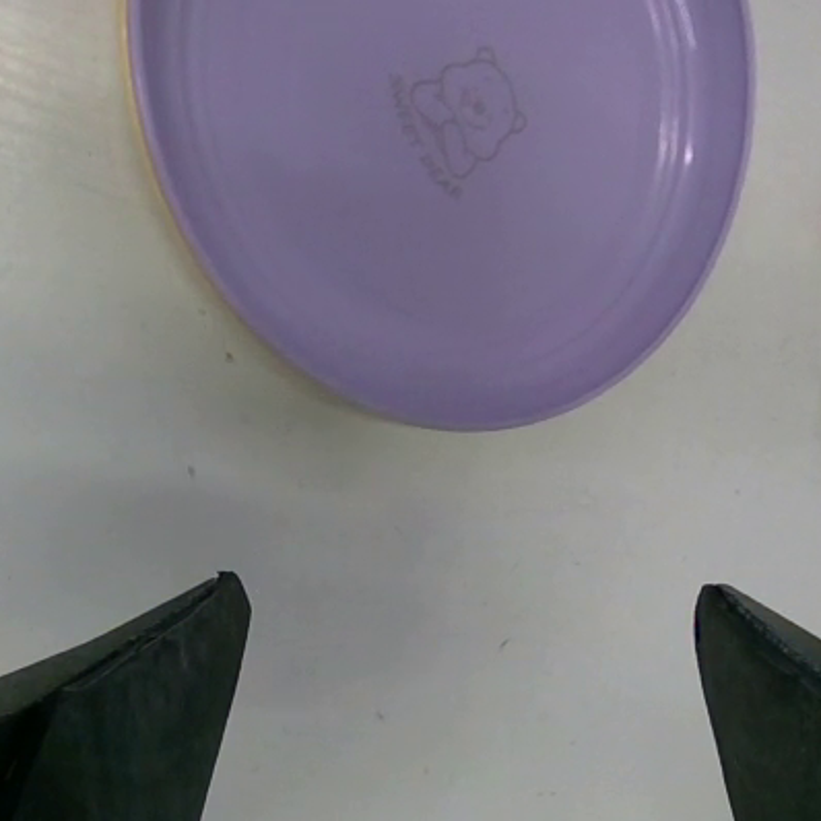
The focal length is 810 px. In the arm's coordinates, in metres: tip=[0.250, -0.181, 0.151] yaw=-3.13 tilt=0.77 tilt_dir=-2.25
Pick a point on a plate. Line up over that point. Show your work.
Plate: pixel (442, 186)
Spot straight below the gripper: (258, 435)
Gap right in the picture ≈ 0.064 m
Gap up in the picture ≈ 0.079 m
Picture right, in the arm's axes = (cos(yaw), sin(yaw)) = (cos(-3.13), sin(-3.13)) = (-1.000, -0.012)
Picture up, in the arm's axes = (-sin(yaw), cos(yaw)) = (0.012, -1.000)
Move = gap right * picture right + gap up * picture up = 0.064 * (-1.000, -0.012) + 0.079 * (0.012, -1.000) = (-0.063, -0.080) m
Target = tip + move = (0.250, -0.181) + (-0.063, -0.080) = (0.187, -0.261) m
Length of the move = sqrt((-0.063)^2 + (-0.080)^2) = 0.102 m
Lined up before moving (within 0.02 m)? 0.102 >= 0.02, so no
